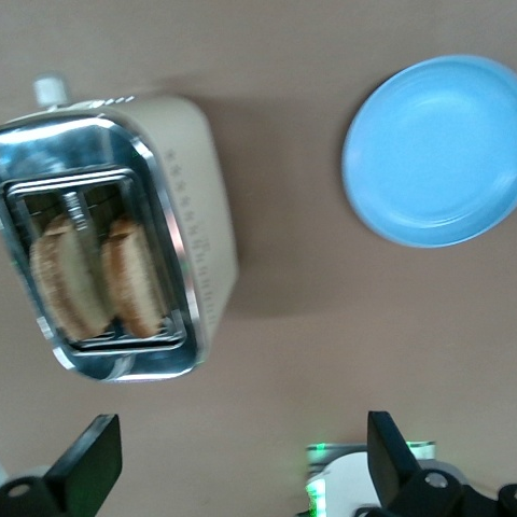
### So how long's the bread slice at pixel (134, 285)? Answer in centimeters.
I'd guess 9.7 centimeters.

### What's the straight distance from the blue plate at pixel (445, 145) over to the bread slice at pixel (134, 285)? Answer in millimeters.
It comes to 347 millimeters.

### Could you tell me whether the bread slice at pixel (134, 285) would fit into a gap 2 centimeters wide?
No.

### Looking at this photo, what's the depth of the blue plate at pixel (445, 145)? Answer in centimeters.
About 44.4 centimeters.

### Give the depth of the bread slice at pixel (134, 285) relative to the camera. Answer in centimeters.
32.1 centimeters, roughly.

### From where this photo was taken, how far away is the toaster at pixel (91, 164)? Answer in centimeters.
31.0 centimeters, roughly.

